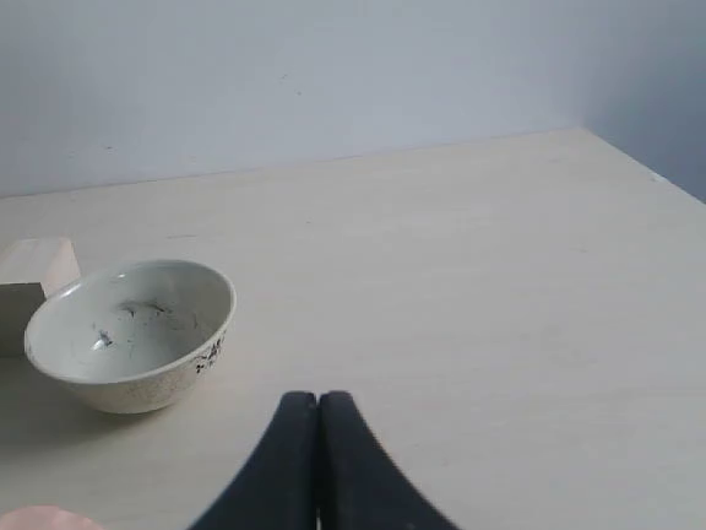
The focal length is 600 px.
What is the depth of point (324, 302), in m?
0.459
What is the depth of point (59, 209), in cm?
62.7
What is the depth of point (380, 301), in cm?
45.6
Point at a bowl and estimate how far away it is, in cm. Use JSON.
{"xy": [130, 335], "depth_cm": 42.2}
